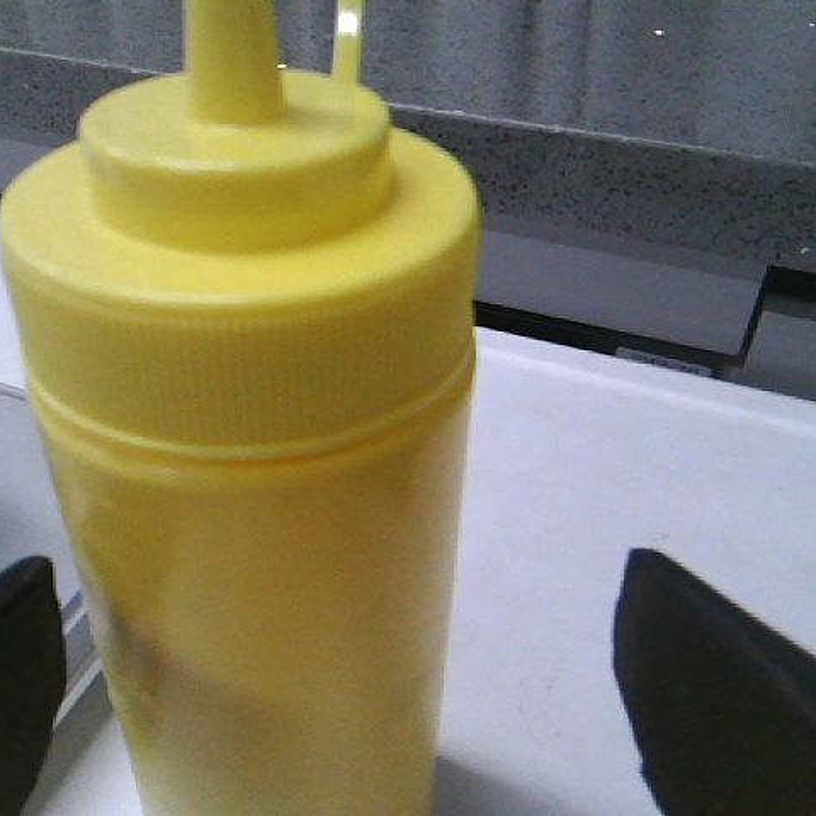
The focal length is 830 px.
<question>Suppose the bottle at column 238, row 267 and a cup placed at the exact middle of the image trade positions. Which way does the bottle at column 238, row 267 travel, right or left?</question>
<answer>Right</answer>
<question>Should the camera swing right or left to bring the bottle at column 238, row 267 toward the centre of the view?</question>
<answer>Left</answer>
